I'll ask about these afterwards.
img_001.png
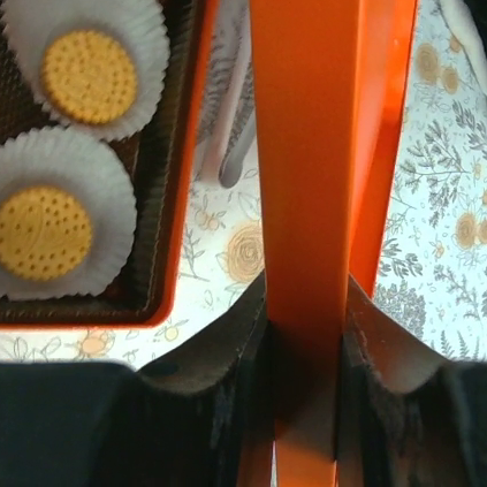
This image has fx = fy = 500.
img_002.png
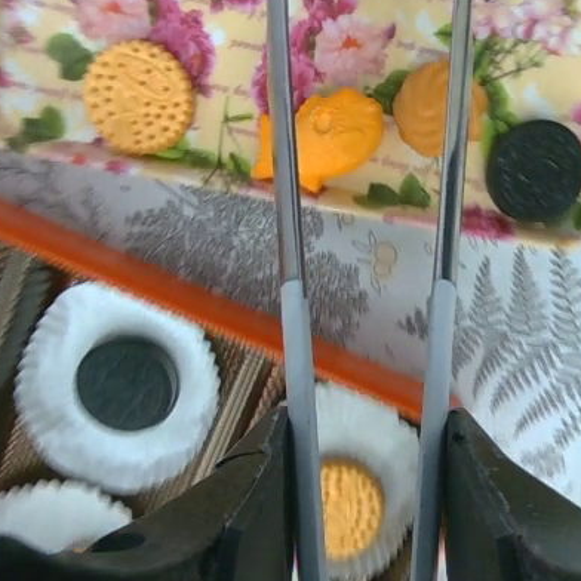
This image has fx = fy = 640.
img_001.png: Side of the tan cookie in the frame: left.
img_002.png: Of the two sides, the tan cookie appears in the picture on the left.
